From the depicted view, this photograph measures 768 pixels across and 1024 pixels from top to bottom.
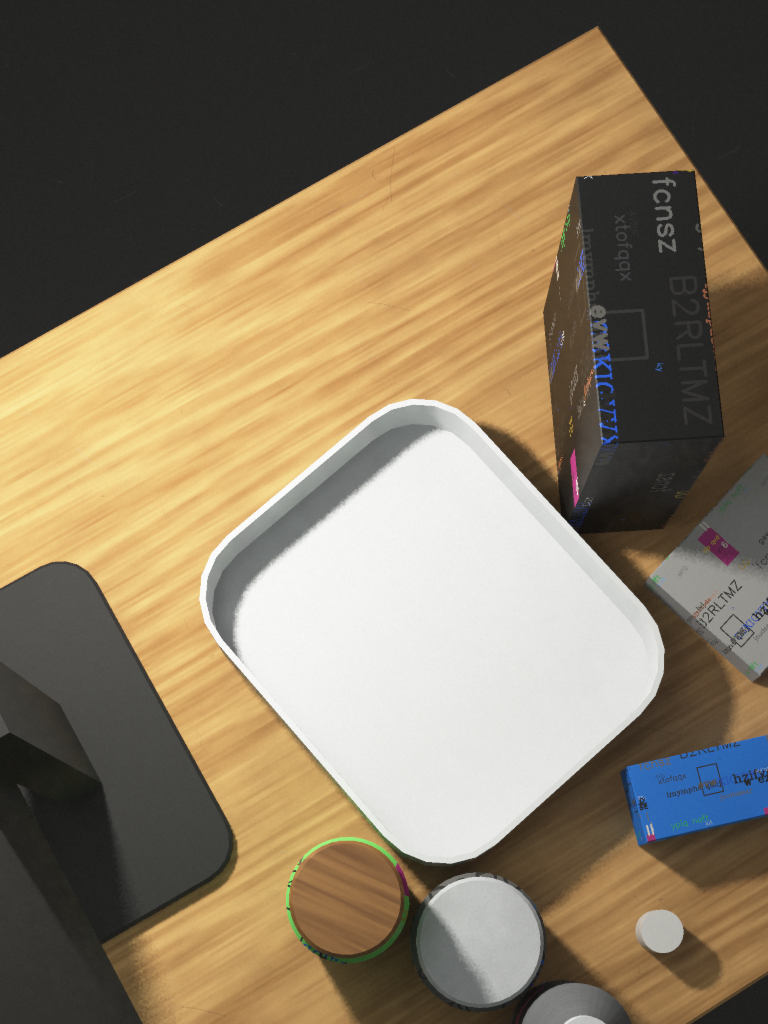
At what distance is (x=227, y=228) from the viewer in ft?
7.09

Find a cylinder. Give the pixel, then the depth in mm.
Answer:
(659, 931), 1043 mm

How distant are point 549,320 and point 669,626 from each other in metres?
0.20

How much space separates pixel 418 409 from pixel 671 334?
21.8 cm

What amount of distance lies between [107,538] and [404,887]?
31.4cm

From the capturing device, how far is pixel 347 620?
1108 millimetres

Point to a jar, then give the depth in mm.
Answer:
[347, 900], 925 mm

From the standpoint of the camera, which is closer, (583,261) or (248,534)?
(583,261)

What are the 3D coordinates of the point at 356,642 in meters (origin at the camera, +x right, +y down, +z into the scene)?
(-0.017, 0.080, 1.105)

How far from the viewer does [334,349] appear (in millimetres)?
1152

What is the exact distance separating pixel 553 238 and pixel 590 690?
297mm

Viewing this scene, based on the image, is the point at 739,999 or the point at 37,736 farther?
the point at 739,999

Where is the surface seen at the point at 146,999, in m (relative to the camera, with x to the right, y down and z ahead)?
(-0.140, 0.288, 1.059)

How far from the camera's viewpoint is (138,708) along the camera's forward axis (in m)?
1.09

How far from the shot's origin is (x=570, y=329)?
1.02 m

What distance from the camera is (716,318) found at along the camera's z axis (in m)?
1.16

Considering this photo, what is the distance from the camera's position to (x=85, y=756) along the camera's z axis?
107.0 cm

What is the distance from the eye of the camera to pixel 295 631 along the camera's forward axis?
3.631ft
